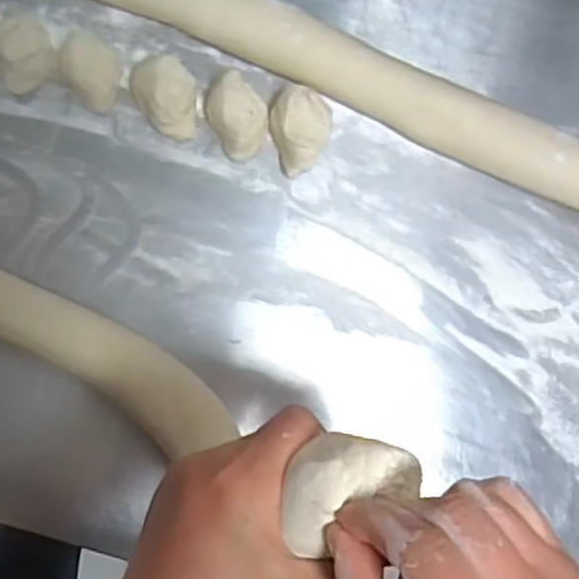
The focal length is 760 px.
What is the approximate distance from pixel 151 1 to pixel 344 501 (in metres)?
0.40

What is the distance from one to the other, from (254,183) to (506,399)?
242 millimetres

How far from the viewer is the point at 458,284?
1.863 ft

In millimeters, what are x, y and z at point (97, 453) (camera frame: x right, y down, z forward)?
(-134, 114, 518)

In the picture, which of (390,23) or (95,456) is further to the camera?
(390,23)

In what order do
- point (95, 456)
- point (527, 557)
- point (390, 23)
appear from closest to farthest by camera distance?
point (527, 557) < point (95, 456) < point (390, 23)

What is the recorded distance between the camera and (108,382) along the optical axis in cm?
49.1

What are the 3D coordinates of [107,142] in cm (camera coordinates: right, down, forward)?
(-13.2, -10.6, 54.1)

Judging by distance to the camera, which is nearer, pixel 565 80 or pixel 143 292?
pixel 143 292

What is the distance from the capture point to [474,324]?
56.7 cm

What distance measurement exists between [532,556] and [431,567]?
4.2cm

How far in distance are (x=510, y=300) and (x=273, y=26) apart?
262 millimetres

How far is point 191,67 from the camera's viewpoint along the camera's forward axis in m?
0.55

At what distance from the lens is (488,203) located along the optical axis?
1.876ft

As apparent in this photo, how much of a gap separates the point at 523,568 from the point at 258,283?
32.1 centimetres

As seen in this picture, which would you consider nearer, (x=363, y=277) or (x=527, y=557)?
(x=527, y=557)

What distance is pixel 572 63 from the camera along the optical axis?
599 millimetres

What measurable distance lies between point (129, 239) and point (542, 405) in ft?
1.07

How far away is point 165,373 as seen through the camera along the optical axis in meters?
0.50

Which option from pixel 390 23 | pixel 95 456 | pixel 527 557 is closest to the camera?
pixel 527 557

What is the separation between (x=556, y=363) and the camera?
22.58 inches

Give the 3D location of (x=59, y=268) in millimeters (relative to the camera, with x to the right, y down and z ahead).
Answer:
(-164, -15, 531)

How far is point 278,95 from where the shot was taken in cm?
54.4
